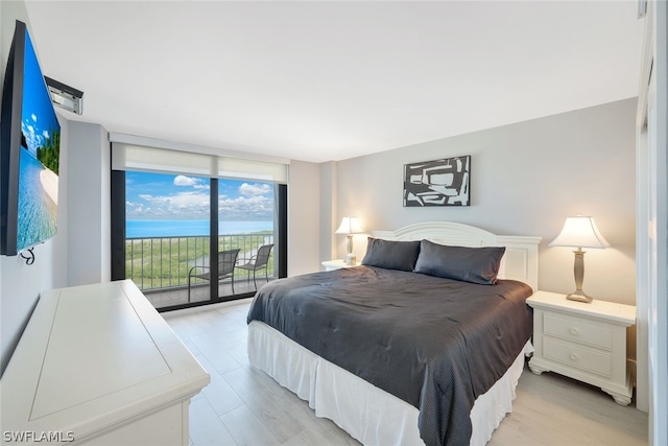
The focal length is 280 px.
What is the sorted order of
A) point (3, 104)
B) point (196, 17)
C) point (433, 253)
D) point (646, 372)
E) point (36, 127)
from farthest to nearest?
point (433, 253), point (646, 372), point (196, 17), point (36, 127), point (3, 104)

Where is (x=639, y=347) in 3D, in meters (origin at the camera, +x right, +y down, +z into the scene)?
(2.18, 0.89, 2.01)

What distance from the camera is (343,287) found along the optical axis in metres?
2.47

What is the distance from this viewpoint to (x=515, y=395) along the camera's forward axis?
213 centimetres

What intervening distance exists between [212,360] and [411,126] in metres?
3.11

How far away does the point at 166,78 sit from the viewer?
2047 mm

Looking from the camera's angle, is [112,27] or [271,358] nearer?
[112,27]

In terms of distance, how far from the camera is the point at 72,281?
2900 millimetres

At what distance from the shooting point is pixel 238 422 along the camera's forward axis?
1.88m

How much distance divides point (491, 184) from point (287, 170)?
9.91 feet

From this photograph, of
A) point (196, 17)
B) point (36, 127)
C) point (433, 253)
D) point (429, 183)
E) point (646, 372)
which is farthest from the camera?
point (429, 183)

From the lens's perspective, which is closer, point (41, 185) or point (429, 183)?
point (41, 185)

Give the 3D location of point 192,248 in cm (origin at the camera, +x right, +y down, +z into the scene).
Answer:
(-212, 38, 423)

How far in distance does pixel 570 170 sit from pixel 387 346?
252 cm

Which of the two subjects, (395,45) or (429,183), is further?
(429,183)

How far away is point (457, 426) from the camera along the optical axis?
1321mm

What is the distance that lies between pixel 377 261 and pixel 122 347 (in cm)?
282

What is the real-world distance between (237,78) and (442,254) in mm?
2481

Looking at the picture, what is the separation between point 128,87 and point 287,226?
9.59 ft

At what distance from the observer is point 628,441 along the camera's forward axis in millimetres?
1713

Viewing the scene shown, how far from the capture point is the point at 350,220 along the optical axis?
4.37 meters

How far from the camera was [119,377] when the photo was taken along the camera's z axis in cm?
85

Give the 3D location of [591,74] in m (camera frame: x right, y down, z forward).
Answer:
(1.80, -1.04, 1.98)
